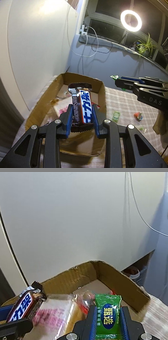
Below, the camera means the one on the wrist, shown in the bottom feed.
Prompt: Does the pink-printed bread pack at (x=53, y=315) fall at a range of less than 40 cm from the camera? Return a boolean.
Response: true

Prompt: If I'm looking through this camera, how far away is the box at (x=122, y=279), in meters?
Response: approx. 0.277 m

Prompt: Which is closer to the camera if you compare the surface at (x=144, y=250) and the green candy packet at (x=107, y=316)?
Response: the green candy packet at (x=107, y=316)

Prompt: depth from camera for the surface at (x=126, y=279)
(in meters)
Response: approx. 0.265 m

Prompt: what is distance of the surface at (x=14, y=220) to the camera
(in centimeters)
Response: approx. 25.8 cm

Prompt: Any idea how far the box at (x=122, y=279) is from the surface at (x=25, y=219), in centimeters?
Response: approx. 23.8 cm

